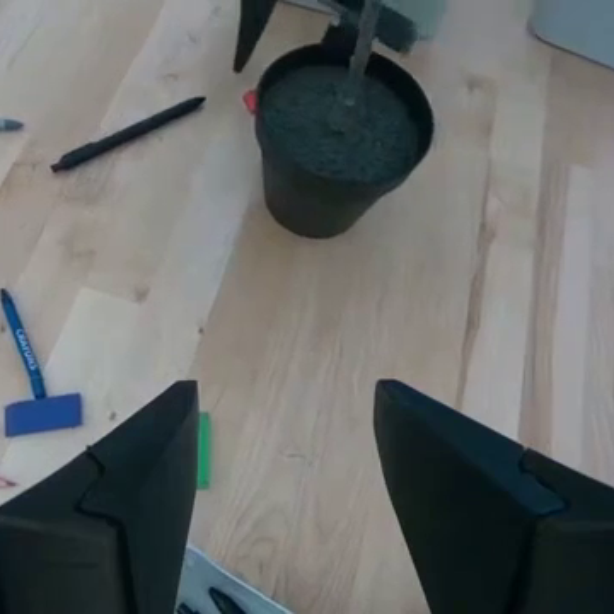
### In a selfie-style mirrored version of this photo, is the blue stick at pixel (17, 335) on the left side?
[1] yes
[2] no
[2] no

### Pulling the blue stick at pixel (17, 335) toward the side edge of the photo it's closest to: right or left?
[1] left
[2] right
[1] left

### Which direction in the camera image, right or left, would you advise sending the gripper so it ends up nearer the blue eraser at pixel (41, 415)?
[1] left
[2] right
[1] left

